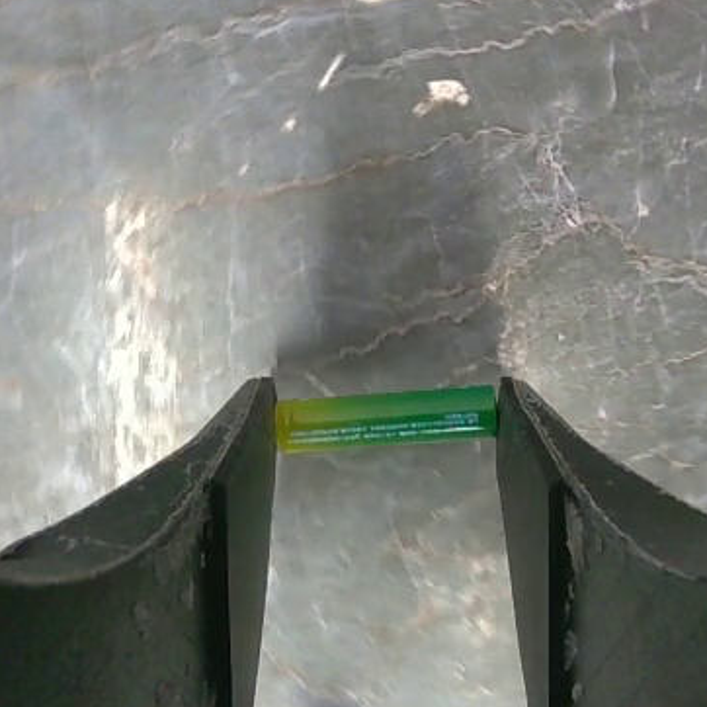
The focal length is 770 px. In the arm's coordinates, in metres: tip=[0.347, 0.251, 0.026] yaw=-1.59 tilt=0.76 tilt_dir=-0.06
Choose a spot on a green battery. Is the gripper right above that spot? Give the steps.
Green battery: pixel (426, 413)
Going straight down, the gripper lands at: (386, 392)
Offset right in the picture ≈ 0.008 m
Offset up in the picture ≈ -0.004 m
Picture right, in the arm's axes = (cos(yaw), sin(yaw)) = (cos(-1.59), sin(-1.59)) = (-0.019, -1.000)
Picture up, in the arm's axes = (-sin(yaw), cos(yaw)) = (1.000, -0.019)
Move = offset right × picture right + offset up × picture up = 0.008 × (-0.019, -1.000) + (-0.004) × (1.000, -0.019) = (-0.004, -0.008) m
Target = tip + move = (0.347, 0.251) + (-0.004, -0.008) = (0.343, 0.243) m
Distance to move = √((-0.004)² + (-0.008)²) = 0.009 m
Lined up (within 0.02 m)? 0.009 < 0.02, so yes
